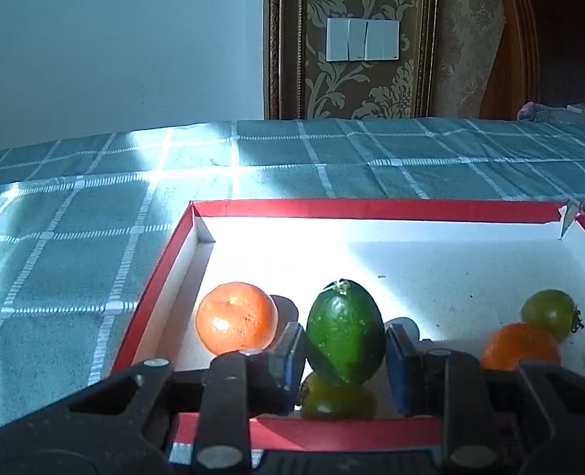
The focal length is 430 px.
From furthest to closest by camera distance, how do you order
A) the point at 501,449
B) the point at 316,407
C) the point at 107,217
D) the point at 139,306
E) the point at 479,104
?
the point at 479,104
the point at 107,217
the point at 139,306
the point at 316,407
the point at 501,449

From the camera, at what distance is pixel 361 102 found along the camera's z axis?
893mm

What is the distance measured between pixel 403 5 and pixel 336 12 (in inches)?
6.61

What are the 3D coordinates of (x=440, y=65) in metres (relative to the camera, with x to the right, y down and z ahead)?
(0.365, -0.435, 0.989)

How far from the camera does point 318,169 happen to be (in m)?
0.464

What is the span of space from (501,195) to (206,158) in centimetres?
33.2

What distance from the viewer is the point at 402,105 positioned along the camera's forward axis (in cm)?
93.7

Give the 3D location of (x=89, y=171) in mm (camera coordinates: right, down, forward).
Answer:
(-243, -76, 475)

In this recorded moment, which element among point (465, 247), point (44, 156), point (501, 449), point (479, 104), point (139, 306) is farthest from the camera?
point (479, 104)

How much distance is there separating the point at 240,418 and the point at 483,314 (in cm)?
23.0

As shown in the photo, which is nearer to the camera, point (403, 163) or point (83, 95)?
point (403, 163)

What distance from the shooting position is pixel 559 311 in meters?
0.218

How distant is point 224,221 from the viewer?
33.2 centimetres

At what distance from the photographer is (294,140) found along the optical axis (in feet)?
1.785

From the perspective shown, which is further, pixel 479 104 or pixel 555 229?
pixel 479 104

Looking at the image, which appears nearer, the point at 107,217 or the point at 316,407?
the point at 316,407

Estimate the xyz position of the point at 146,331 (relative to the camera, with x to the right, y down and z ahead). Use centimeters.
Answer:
(-8.2, 5.2, 23.0)

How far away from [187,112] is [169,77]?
81 mm

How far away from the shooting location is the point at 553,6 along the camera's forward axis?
3.089ft

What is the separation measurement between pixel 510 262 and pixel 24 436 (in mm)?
326

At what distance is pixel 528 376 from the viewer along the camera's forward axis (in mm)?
79

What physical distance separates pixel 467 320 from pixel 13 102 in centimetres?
84.0

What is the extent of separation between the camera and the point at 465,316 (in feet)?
0.850
